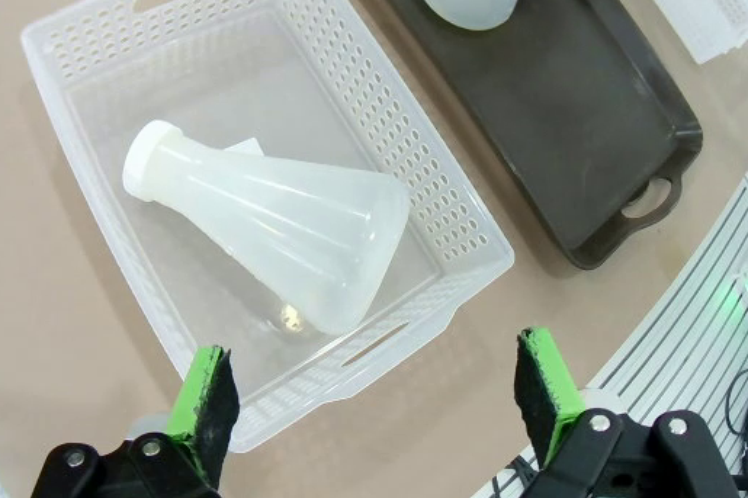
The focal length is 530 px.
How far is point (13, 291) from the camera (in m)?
0.302
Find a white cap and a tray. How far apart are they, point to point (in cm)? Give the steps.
White cap: pixel (157, 131), depth ~ 30.9 cm
Tray: pixel (571, 95), depth ~ 48.6 cm
Difference in the image plane ~ 34.5 cm
Depth difference = 48.6 - 30.9 = 17.7 cm
Distance = sqrt(difference in the image plane**2 + depth difference**2) = sqrt(34.5**2 + 17.7**2) = 38.8 cm
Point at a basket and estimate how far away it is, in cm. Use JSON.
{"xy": [238, 44], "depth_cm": 39.7}
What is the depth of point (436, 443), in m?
0.360
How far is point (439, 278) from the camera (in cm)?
38.8
